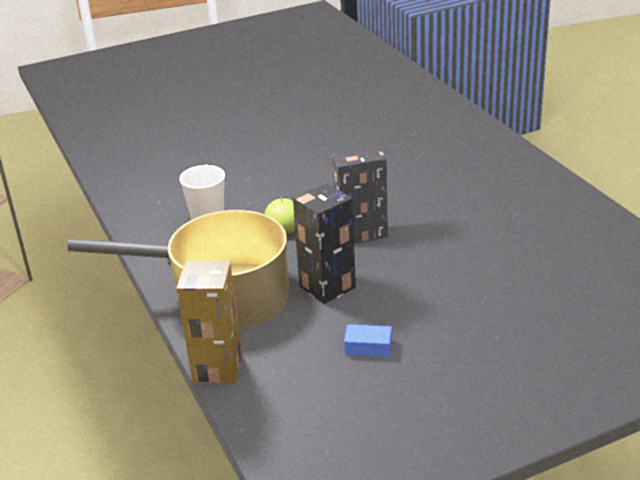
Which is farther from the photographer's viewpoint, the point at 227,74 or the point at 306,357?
the point at 227,74

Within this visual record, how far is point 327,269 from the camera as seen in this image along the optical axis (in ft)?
5.515

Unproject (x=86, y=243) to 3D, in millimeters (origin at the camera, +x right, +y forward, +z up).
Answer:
(-390, 1661, -6)

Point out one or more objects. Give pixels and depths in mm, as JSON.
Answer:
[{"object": "block", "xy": [368, 340], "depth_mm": 1585}, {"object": "box", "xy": [365, 191], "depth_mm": 1809}]

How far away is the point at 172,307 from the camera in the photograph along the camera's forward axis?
173.1cm

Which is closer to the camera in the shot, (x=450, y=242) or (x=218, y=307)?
(x=218, y=307)

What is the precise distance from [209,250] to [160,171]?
0.406 m

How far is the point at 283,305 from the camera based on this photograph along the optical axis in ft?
5.615

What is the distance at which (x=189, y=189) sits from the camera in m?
1.854

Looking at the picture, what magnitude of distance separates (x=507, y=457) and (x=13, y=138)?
276.5 cm

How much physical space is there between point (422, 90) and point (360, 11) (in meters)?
1.071

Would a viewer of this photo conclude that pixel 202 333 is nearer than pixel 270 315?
Yes

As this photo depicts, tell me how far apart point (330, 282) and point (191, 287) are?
0.317 meters

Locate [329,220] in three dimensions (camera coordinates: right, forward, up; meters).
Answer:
(0.016, 1.634, 0.032)

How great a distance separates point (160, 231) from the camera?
6.358 feet

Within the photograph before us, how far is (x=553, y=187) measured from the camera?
199.7 centimetres

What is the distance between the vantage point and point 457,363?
156.9 centimetres

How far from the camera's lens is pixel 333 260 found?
168.1cm
